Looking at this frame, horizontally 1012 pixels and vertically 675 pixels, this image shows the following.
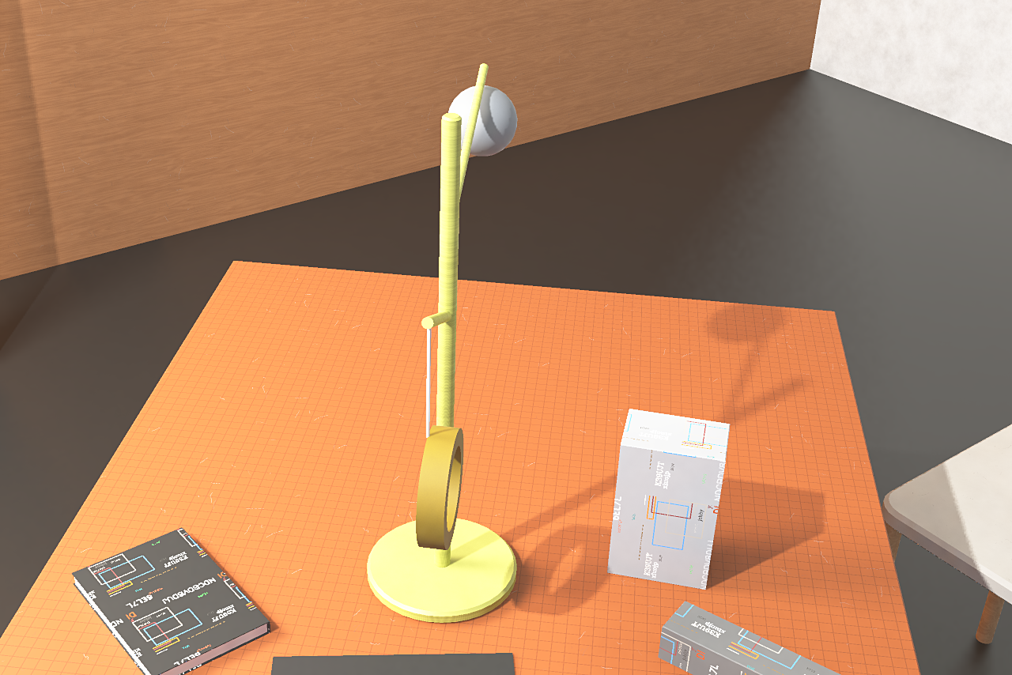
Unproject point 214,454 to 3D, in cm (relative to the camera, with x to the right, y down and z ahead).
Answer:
(-32.8, 13.2, 147.5)

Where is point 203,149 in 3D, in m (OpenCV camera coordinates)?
(-0.788, -0.490, 3.411)

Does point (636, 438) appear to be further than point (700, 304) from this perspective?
No

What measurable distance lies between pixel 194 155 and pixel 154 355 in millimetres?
688

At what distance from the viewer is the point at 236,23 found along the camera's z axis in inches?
130.44

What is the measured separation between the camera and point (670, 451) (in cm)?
124.1

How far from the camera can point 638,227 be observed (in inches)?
142.65

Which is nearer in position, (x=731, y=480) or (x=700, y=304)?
(x=731, y=480)

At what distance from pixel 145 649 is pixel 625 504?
470 millimetres

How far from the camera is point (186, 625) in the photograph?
1219 mm

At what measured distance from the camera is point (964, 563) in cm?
173.5

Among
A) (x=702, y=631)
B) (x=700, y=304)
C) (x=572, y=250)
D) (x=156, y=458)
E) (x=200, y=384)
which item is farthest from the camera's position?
(x=572, y=250)

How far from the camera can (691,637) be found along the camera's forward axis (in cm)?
119.7

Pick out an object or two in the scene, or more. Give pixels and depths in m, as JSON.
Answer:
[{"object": "ball", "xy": [489, 120], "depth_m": 1.215}, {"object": "box", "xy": [667, 498], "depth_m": 1.267}]

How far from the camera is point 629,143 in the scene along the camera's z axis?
13.613 feet

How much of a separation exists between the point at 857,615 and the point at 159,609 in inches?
26.64

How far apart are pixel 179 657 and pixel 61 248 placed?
230.9 cm

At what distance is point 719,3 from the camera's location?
14.416 feet
